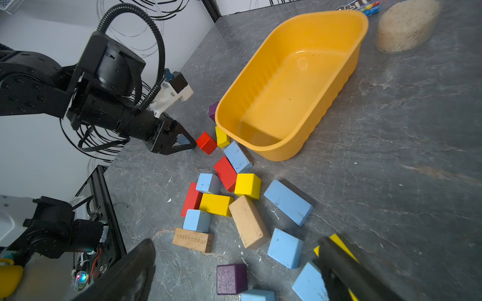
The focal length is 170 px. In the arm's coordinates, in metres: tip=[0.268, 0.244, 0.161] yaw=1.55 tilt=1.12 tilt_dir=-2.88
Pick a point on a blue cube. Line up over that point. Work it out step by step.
Blue cube: at (285, 245)
Where the gripper would land: (290, 256)
Gap right in the picture ≈ -0.004 m
Gap up in the picture ≈ 0.011 m
Picture right, in the arm's axes = (cos(yaw), sin(yaw)) = (cos(1.55), sin(1.55)) = (0.021, 1.000)
Picture up, in the arm's axes = (-sin(yaw), cos(yaw)) = (-1.000, 0.021)
Move = gap right × picture right + gap up × picture up = -0.004 × (0.021, 1.000) + 0.011 × (-1.000, 0.021) = (-0.011, -0.004) m
New position = tip + move = (0.268, 0.244) + (-0.011, -0.004) = (0.257, 0.240) m
Distance to move = √((-0.011)² + (-0.004)²) = 0.012 m
Lined up before moving (within 0.02 m)? 0.012 < 0.02, so yes
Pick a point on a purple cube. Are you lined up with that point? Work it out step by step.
Purple cube: at (231, 274)
Where the gripper would land: (290, 256)
Gap right in the picture ≈ -0.075 m
Gap up in the picture ≈ -0.017 m
Picture right, in the arm's axes = (cos(yaw), sin(yaw)) = (cos(1.55), sin(1.55)) = (0.021, 1.000)
Picture up, in the arm's axes = (-sin(yaw), cos(yaw)) = (-1.000, 0.021)
Move = gap right × picture right + gap up × picture up = -0.075 × (0.021, 1.000) + (-0.017) × (-1.000, 0.021) = (0.015, -0.075) m
New position = tip + move = (0.268, 0.244) + (0.015, -0.075) = (0.283, 0.169) m
Distance to move = √(0.015² + (-0.075)²) = 0.076 m
Lined up (within 0.02 m)? 0.076 ≥ 0.02, so no
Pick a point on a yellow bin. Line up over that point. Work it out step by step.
Yellow bin: at (278, 98)
Where the gripper would land: (290, 256)
Gap right in the picture ≈ 0.013 m, after correcting for the viewing angle (in raw pixels, the point is left of the landing spot)
Gap up in the picture ≈ 0.247 m
Picture right, in the arm's axes = (cos(yaw), sin(yaw)) = (cos(1.55), sin(1.55)) = (0.021, 1.000)
Picture up, in the arm's axes = (-sin(yaw), cos(yaw)) = (-1.000, 0.021)
Move = gap right × picture right + gap up × picture up = 0.013 × (0.021, 1.000) + 0.247 × (-1.000, 0.021) = (-0.247, 0.018) m
New position = tip + move = (0.268, 0.244) + (-0.247, 0.018) = (0.021, 0.262) m
Distance to move = √((-0.247)² + 0.018²) = 0.248 m
Lined up before moving (within 0.02 m)? 0.248 ≥ 0.02, so no
